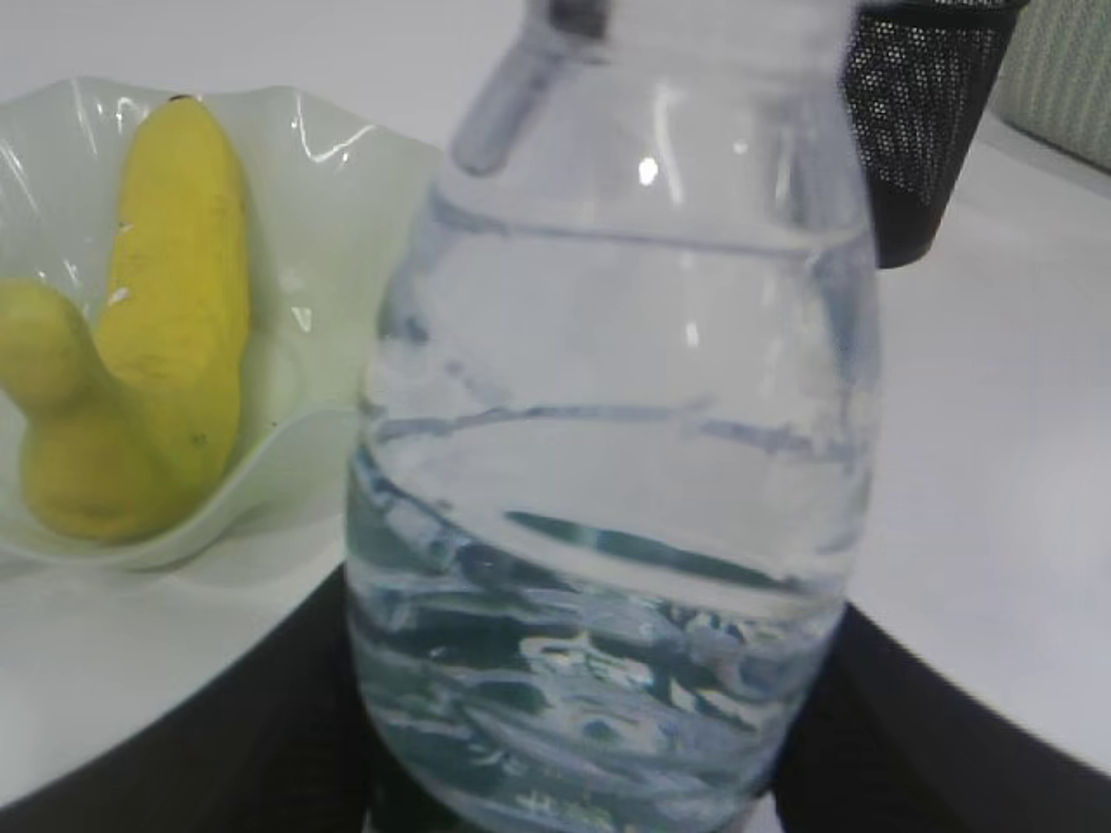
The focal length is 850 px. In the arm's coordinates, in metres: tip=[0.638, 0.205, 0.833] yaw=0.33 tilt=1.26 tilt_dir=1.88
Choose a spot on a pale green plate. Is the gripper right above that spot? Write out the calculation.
Pale green plate: at (337, 183)
Spot straight below the gripper: below the picture
Offset right in the picture ≈ -0.079 m
Offset up in the picture ≈ 0.206 m
Picture right, in the arm's axes = (cos(yaw), sin(yaw)) = (cos(0.33), sin(0.33)) = (0.946, 0.324)
Picture up, in the arm's axes = (-sin(yaw), cos(yaw)) = (-0.324, 0.946)
Move = offset right * picture right + offset up * picture up = -0.079 * (0.946, 0.324) + 0.206 * (-0.324, 0.946) = (-0.141, 0.169) m
Goal = tip + move = (0.638, 0.205) + (-0.141, 0.169) = (0.497, 0.374) m
Length of the move = sqrt((-0.141)^2 + 0.169^2) = 0.220 m
Lined up (within 0.02 m)? 0.220 >= 0.02, so no
